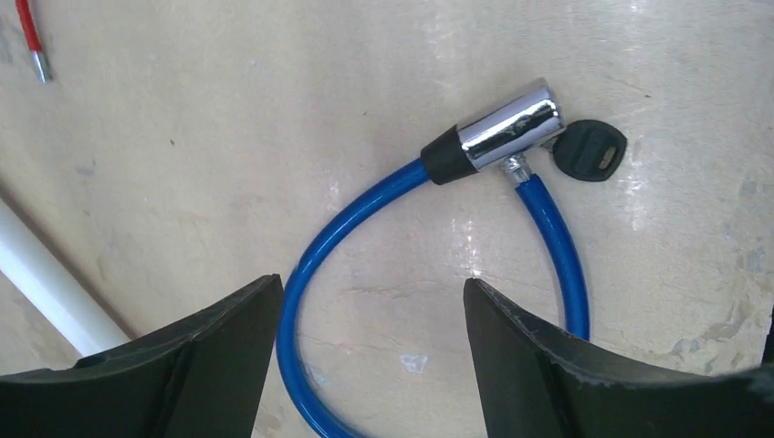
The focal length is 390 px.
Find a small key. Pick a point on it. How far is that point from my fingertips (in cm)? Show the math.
Where the fingertips would meet: at (371, 286), depth ≈ 14.8 cm
Small key: at (590, 146), depth ≈ 17.1 cm
Ahead = object depth - fingertip depth = 17.1 - 14.8 = 2.3 cm
Right of the fingertips ≈ 9.4 cm
Down from the fingertips ≈ -5.8 cm
Distance = sqrt(ahead^2 + right^2 + down^2) = sqrt(2.3^2 + 9.4^2 + (-5.8)^2) = 11.3 cm
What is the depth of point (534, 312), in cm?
21.0
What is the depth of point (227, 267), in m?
0.243
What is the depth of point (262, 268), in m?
0.238
